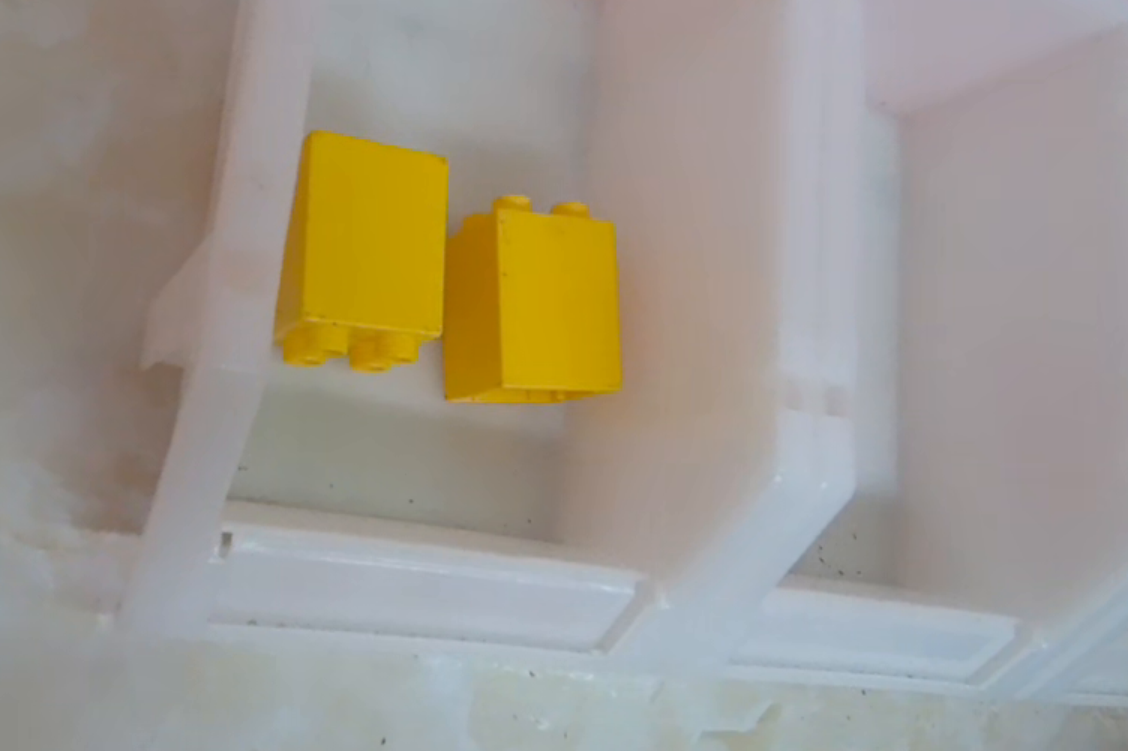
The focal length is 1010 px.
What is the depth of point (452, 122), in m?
0.264
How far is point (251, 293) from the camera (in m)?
0.156
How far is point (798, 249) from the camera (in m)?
0.206
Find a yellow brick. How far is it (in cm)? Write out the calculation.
Location: (527, 264)
Edge pixels: (533, 210), (533, 402)
Apparent size = 402 − 210 = 192 px
Real size ≈ 4.1 cm
Distance from the camera = focal length × real size ÷ apparent size = 1010 × 4.1 ÷ 192 = 21.6 cm
